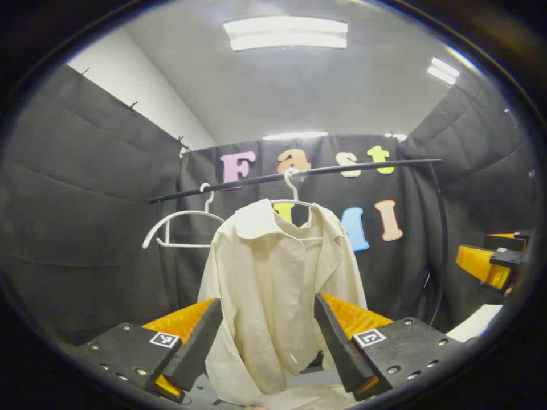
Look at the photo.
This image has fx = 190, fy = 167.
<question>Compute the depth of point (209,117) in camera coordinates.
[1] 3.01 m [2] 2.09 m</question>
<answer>[2] 2.09 m</answer>
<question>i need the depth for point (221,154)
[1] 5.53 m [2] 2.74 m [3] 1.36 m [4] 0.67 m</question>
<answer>[3] 1.36 m</answer>
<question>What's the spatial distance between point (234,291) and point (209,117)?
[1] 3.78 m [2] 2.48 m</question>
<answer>[2] 2.48 m</answer>
